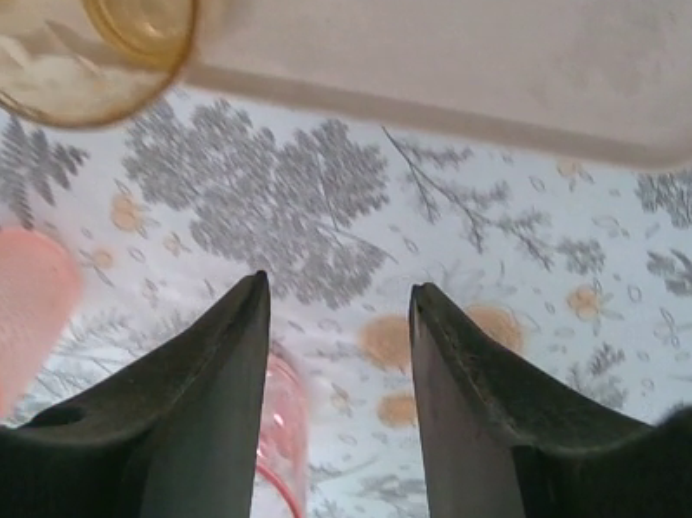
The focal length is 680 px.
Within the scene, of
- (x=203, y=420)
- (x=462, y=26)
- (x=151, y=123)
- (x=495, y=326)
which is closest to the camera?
(x=203, y=420)

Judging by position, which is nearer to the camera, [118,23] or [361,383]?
[118,23]

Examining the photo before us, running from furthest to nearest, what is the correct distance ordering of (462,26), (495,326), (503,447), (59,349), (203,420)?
(59,349) → (495,326) → (462,26) → (203,420) → (503,447)

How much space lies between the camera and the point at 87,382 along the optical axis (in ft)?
1.176

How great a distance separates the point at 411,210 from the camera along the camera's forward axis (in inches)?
12.16

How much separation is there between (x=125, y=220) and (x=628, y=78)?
0.763ft

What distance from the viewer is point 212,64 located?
0.287 metres

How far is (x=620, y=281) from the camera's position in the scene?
1.033ft

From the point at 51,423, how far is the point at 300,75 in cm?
23.3

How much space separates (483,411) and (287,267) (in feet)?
0.818

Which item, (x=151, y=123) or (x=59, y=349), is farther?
(x=59, y=349)

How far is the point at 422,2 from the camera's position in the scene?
271mm

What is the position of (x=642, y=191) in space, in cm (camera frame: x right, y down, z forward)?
(13.1, -3.0, 29.8)

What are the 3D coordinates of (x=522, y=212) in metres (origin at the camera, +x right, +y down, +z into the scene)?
(0.079, -0.021, 0.305)

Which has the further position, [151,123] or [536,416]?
[151,123]

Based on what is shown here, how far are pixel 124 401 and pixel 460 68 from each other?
0.232 metres

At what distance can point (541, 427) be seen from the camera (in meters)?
0.073

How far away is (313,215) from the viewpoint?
0.313 meters

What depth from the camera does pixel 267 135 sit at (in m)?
0.300

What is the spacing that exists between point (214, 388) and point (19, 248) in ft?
0.813

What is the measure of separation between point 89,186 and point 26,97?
10.8 cm

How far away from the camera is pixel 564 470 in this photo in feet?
0.159

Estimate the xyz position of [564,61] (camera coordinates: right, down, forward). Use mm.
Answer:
(90, -82, 276)
